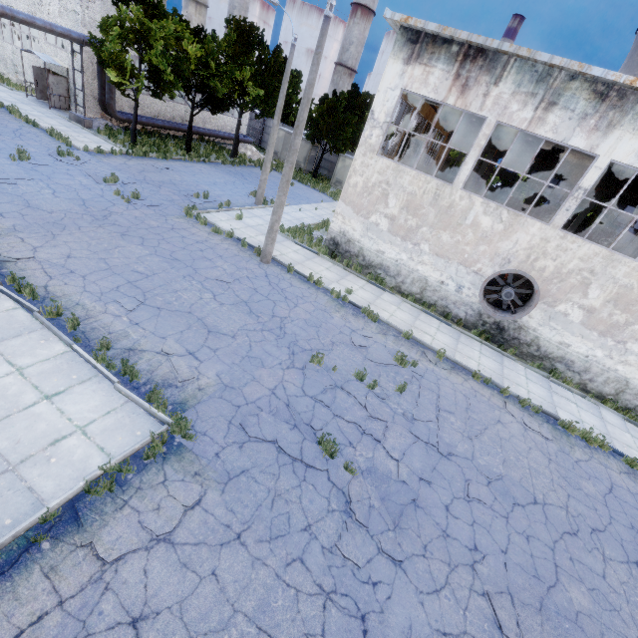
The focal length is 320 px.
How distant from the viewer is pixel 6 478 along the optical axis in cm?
494

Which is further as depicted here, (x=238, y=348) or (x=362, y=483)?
(x=238, y=348)

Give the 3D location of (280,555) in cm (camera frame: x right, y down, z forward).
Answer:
(-63, 392, 528)

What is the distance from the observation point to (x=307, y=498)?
6.20 meters

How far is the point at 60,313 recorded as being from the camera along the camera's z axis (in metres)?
7.86

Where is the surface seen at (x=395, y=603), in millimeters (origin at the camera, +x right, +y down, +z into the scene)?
(1255, 4684, 5250)

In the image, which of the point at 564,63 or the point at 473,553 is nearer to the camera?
the point at 473,553

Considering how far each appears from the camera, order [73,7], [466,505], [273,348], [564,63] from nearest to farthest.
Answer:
[466,505]
[273,348]
[564,63]
[73,7]

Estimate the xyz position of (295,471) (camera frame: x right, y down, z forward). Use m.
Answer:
(-0.48, 3.14, 6.59)

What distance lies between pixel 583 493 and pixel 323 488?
765cm

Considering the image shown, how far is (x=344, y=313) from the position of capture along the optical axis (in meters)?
12.8

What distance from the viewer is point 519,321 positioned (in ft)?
46.6

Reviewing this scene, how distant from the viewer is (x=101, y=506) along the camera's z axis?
501 centimetres

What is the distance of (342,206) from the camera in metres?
16.2

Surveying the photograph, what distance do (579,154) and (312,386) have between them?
1522cm

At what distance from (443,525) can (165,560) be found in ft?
17.3

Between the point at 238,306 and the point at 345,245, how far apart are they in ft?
26.7

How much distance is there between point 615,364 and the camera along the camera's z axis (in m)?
13.1

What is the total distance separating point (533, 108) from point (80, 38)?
26.6 m

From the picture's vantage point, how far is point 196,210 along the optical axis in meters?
16.3

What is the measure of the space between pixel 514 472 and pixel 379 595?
17.9 ft

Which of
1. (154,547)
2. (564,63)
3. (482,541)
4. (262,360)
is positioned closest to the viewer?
(154,547)

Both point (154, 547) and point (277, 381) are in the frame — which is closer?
point (154, 547)
